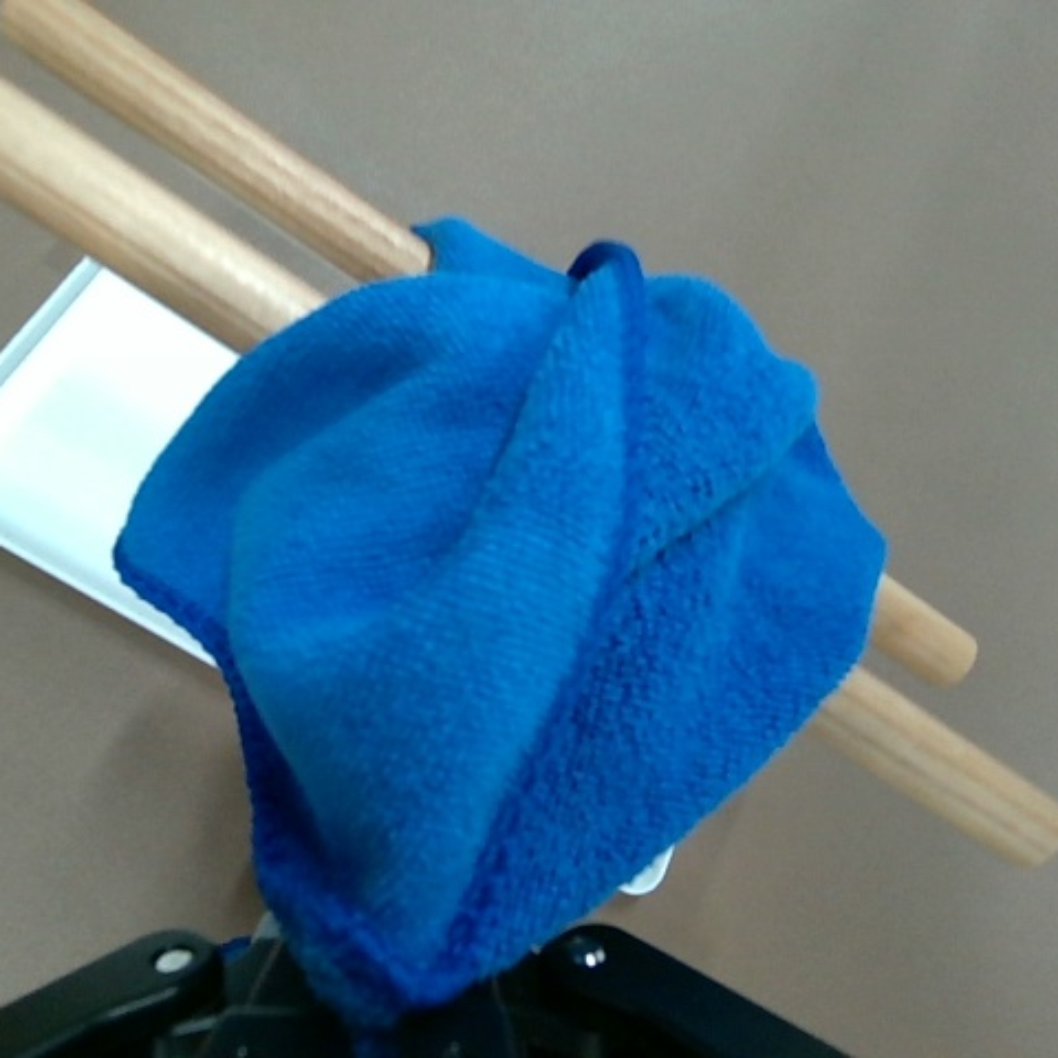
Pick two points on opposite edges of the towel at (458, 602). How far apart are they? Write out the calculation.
Physical size ≈ 10.2 cm
Opposite edges: (245, 759), (788, 359)
Apparent size = sqrt((788 - 245)^2 + (759 - 359)^2) = 674 px
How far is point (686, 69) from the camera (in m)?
0.36
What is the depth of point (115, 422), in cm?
24.8
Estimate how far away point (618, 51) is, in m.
0.35
